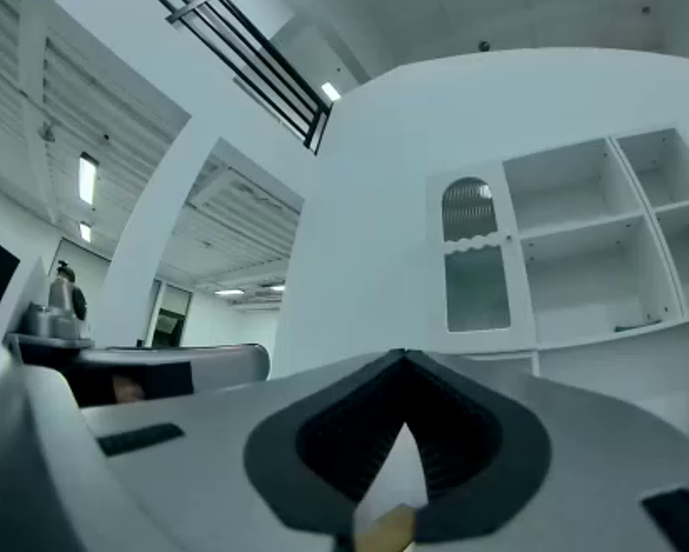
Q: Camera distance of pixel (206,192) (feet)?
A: 7.3 feet
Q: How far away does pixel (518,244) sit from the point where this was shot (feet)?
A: 2.0 feet
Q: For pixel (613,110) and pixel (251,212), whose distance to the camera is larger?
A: pixel (251,212)
